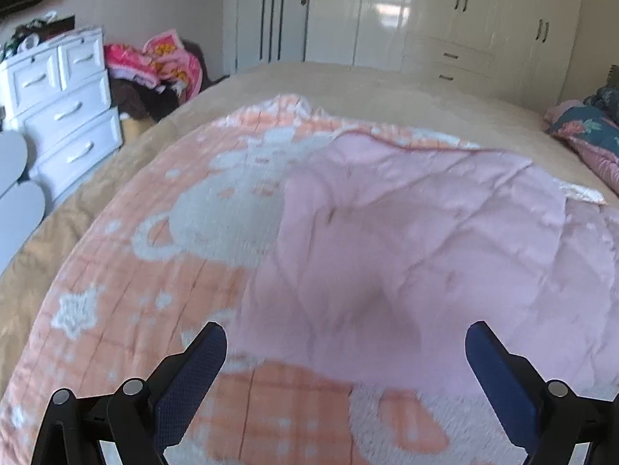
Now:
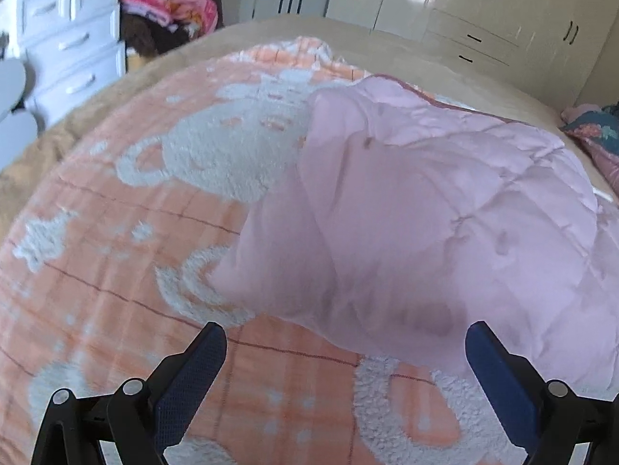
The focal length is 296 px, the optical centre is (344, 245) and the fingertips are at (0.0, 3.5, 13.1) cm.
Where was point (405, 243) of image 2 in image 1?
[365, 295]
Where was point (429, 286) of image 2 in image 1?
[388, 326]
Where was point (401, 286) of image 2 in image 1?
[365, 329]
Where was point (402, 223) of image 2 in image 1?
[363, 279]
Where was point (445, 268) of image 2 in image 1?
[400, 311]
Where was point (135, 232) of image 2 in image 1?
[157, 301]
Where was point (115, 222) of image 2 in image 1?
[139, 294]
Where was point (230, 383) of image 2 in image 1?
[248, 414]
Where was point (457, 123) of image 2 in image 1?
[422, 166]
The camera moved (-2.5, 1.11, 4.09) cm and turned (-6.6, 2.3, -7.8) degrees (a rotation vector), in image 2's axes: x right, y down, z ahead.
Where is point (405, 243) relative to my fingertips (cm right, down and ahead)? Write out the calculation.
Match in image 1: (365, 295)
Lens distortion: small
Corrected for the turn = (365, 295) rotated by (6.6, -2.3, 7.8) degrees = (348, 262)
Parallax in x = 348 - 405 = -57 px
Pixels from centre = 348 - 344 = 4 px
Depth = (focal length * move right - pixels from centre * move ahead) / parallax = (296 * (-2.5) - 4 * 4.09) / (-57) = (-740 - 16.36) / (-57) = -756.36 / (-57) = 13.3 cm
Right of the camera = (x - centre x) * depth / focal length = (405 - 344) * 13.3 / 296 = 2.7 cm
Down from the camera = (y - centre y) * depth / focal length = (243 - 245) * 13.3 / 296 = -0.1 cm
Offset = (right, down, depth) - fingertips = (2.7, -0.1, 13.3) - (0.0, 3.5, 13.1) = (2.7, -3.6, 0.2) cm
If I closed now, would that point be between the fingertips? no
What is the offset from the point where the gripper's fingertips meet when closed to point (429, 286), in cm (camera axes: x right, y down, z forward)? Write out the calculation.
Match in image 1: (388, 326)
Lens distortion: small
Corrected for the turn = (388, 326) rotated by (6.6, -2.3, 7.8) degrees = (366, 294)
Parallax in x = 366 - 429 = -63 px
Pixels from centre = 366 - 344 = 22 px
Depth = (focal length * move right - pixels from centre * move ahead) / parallax = (296 * (-2.5) - 22 * 4.09) / (-63) = (-740 - 89.98) / (-63) = -829.98 / (-63) = 13.2 cm
Right of the camera = (x - centre x) * depth / focal length = (429 - 344) * 13.2 / 296 = 3.8 cm
Down from the camera = (y - centre y) * depth / focal length = (286 - 245) * 13.2 / 296 = 1.8 cm
Offset = (right, down, depth) - fingertips = (3.8, 1.8, 13.2) - (0.0, 3.5, 13.1) = (3.8, -1.7, 0.1) cm
If I closed now, would that point be between the fingertips? maybe
